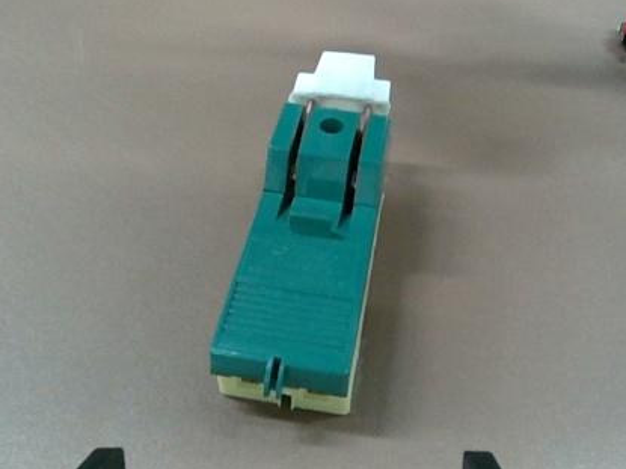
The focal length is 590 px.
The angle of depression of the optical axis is 49°.
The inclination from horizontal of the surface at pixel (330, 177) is 65°.
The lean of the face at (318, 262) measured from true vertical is 89°.
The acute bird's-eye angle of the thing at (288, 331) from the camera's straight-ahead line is 10°.
